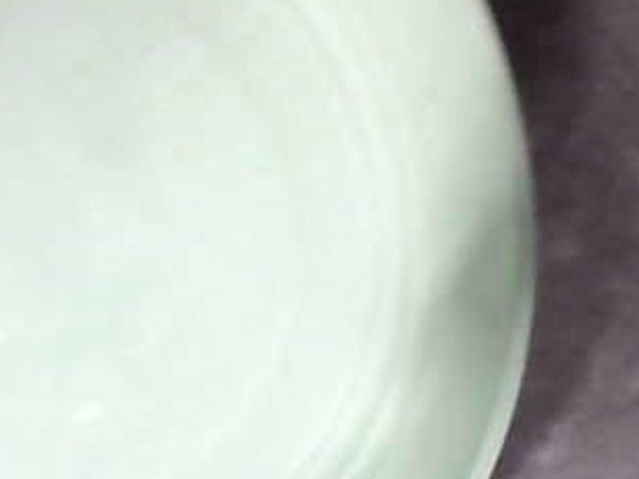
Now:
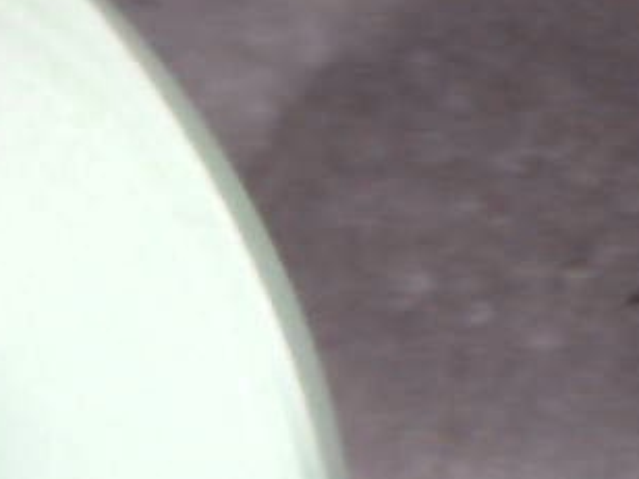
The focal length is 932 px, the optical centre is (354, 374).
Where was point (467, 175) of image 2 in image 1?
[559, 190]
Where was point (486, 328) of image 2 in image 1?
[560, 470]
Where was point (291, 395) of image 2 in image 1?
moved
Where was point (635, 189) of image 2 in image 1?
out of view
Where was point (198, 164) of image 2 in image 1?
moved
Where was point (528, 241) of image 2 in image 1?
out of view
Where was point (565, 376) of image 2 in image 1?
out of view
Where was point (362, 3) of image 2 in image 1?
out of view
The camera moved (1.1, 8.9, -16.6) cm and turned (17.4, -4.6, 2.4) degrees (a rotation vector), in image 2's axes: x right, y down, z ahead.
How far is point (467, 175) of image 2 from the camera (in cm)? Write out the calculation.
Same point in image 1: (559, 190)
Lens distortion: small
Without the rotation = (559, 190) rotated by (-17.4, 4.6, -2.4) degrees = (634, 465)
Parallax in y = 465 - 175 = 290 px
Pixels from centre = 465 - 374 = 91 px
Depth = (focal length * move down - pixels from centre * move ahead) / parallax = (932 * 8.9 - 91 * (-16.6)) / 290 = (8294.8 - (-1510.6)) / 290 = 9805.4 / 290 = 33.8 cm
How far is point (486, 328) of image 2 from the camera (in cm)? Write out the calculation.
Same point in image 1: (560, 470)
Lens distortion: small
Without the rotation = (560, 470) rotated by (-17.4, 4.6, -2.4) degrees = (672, 769)
Parallax in y = 769 - 328 = 441 px
Pixels from centre = 769 - 374 = 395 px
Depth = (focal length * move down - pixels from centre * move ahead) / parallax = (932 * 8.9 - 395 * (-16.6)) / 441 = (8294.8 - (-6557)) / 441 = 14851.8 / 441 = 33.7 cm
